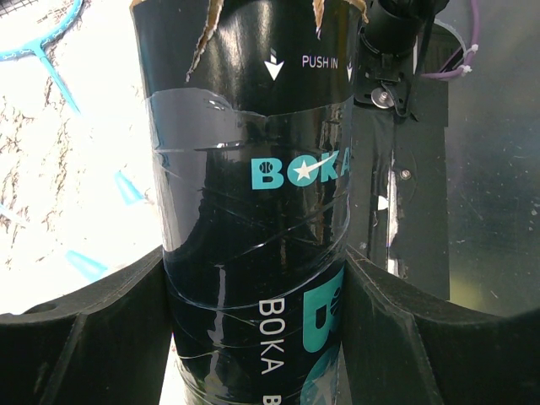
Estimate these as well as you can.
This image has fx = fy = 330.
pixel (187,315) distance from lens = 10.0 centimeters.
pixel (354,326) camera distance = 10.3 centimeters.
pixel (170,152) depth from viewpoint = 8.6 centimeters.
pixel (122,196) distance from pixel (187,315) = 28.1 centimeters.
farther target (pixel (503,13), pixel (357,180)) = Pixel (503,13).
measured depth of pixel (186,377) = 11.4 centimeters.
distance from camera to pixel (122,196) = 34.5 centimeters.
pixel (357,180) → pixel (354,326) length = 27.5 centimeters.
